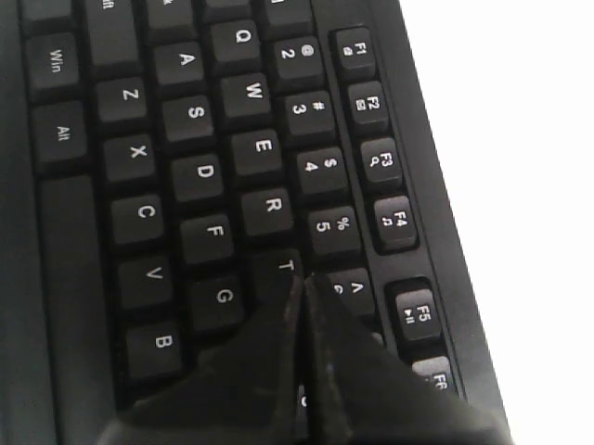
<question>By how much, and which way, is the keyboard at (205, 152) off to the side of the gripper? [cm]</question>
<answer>2.9 cm left</answer>
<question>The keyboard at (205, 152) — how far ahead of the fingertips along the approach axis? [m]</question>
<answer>0.038 m</answer>
